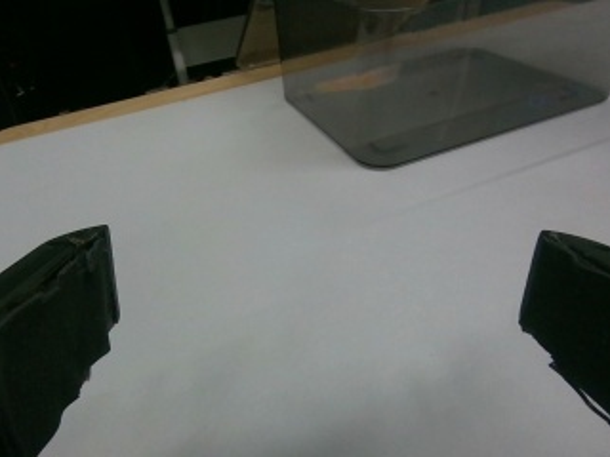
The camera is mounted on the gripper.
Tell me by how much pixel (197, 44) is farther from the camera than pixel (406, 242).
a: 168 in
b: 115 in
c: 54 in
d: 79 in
c: 54 in
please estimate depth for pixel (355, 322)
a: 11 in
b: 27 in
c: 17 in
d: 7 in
d: 7 in
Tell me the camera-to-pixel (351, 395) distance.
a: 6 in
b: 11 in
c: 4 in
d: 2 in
a: 6 in
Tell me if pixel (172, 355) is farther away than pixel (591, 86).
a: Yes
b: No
b: No
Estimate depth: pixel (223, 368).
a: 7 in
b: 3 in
a: 7 in
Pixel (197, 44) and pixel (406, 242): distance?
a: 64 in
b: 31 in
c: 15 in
a: 64 in
